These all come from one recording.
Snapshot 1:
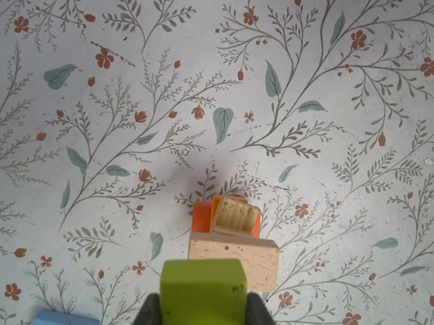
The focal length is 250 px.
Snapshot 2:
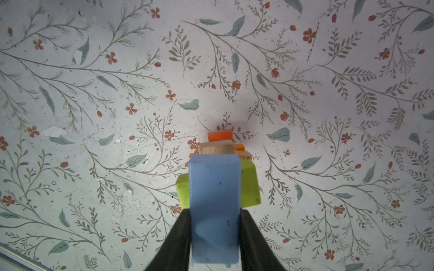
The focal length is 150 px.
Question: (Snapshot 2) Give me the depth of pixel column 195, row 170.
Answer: 8.4 centimeters

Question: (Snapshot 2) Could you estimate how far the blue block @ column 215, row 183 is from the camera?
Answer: 8.4 centimeters

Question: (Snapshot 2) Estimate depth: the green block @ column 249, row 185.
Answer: 11.2 centimeters

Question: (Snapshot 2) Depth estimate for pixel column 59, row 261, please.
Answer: 23.0 centimeters

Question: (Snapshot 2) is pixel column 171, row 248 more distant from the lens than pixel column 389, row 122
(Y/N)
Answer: N

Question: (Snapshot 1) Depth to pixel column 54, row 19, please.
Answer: 22.9 centimeters

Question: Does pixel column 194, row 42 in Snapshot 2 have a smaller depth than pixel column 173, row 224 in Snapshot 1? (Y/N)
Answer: Y

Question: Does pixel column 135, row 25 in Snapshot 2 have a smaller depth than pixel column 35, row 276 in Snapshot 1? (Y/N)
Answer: Y

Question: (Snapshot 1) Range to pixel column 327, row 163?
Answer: 25.2 centimeters

